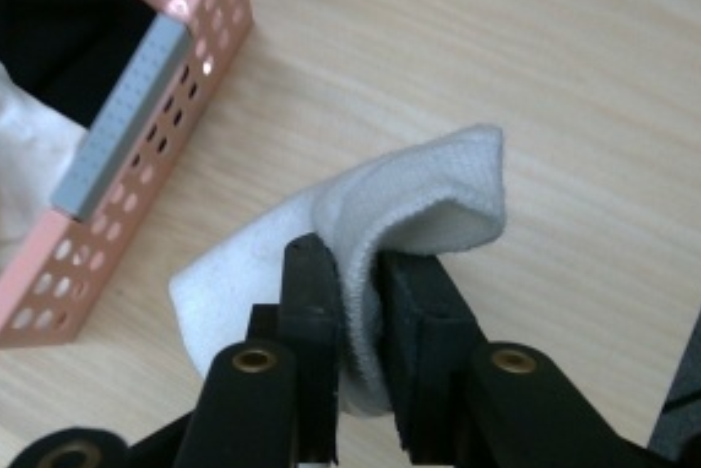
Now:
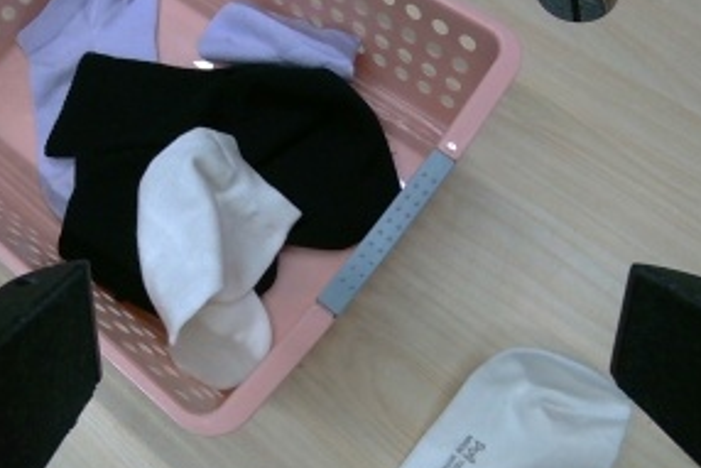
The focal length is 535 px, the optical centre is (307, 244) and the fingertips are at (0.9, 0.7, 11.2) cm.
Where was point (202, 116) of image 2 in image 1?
out of view
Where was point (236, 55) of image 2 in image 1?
out of view
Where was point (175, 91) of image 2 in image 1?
out of view
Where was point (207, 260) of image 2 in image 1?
out of view
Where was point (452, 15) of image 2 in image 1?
out of view
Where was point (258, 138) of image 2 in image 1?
[30, 58]
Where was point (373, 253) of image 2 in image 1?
[106, 140]
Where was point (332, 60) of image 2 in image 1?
out of view
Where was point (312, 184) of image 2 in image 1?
[98, 98]
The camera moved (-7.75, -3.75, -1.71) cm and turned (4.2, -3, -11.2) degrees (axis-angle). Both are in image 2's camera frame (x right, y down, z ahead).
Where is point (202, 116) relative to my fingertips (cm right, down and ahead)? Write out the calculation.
Same point in image 1: out of view, so can't triangulate
Depth ≈ 28.6 cm
Right of the camera = (x - centre x) × depth / focal length = (202 - 307) × 28.6 / 535 = -5.6 cm
Down from the camera = (y - centre y) × depth / focal length = (116 - 244) × 28.6 / 535 = -6.8 cm
Offset = (right, down, depth) - fingertips = (-5.6, -6.8, 28.6) - (0.9, 0.7, 11.2) = (-6.5, -7.5, 17.4) cm
If I closed now, would that point be between the fingertips? no
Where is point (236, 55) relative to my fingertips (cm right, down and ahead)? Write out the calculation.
Same point in image 1: out of view, so can't triangulate
Depth ≈ 31.0 cm
Right of the camera = (x - centre x) × depth / focal length = (236 - 307) × 31.0 / 535 = -4.1 cm
Down from the camera = (y - centre y) × depth / focal length = (55 - 244) × 31.0 / 535 = -11.0 cm
Offset = (right, down, depth) - fingertips = (-4.1, -11.0, 31.0) - (0.9, 0.7, 11.2) = (-5.0, -11.7, 19.8) cm
If I closed now, would that point be between the fingertips? no
